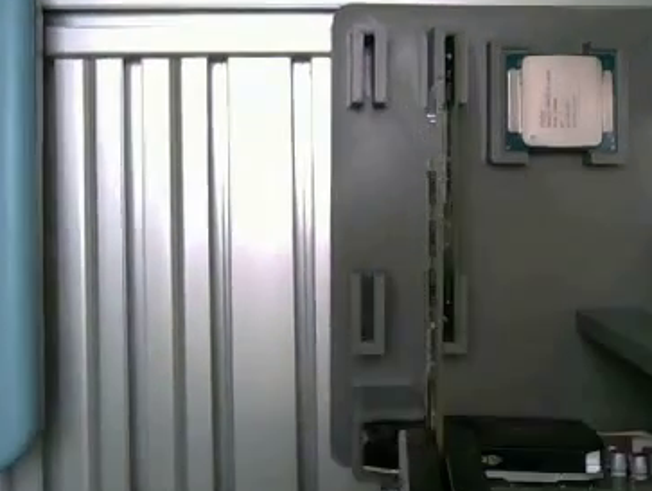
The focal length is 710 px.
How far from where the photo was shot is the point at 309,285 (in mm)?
344

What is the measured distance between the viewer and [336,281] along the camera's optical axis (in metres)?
0.332

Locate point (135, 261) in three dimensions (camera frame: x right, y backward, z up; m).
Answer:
(-0.089, -0.343, -0.007)

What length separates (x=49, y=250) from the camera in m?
0.342

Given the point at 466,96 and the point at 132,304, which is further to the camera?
the point at 132,304

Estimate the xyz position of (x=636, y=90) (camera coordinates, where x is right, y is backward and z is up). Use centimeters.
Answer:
(14.9, -32.4, 7.4)

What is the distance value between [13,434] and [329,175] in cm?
17.1

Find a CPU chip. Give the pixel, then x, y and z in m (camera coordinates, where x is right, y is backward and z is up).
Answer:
[561,101], at (0.107, -0.312, 0.066)

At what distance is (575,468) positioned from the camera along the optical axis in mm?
261

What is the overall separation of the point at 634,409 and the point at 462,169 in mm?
141

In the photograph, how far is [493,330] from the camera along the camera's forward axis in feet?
1.095

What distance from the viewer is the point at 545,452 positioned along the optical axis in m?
0.263

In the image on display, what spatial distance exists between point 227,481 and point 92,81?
200 mm

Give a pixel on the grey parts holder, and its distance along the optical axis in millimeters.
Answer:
[527,279], 332 millimeters

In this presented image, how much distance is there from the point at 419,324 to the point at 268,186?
0.097 meters

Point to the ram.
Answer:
[435, 211]

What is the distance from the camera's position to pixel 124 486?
34.9cm

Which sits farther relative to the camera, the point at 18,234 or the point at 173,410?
the point at 173,410

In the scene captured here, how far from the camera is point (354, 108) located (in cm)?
32.6
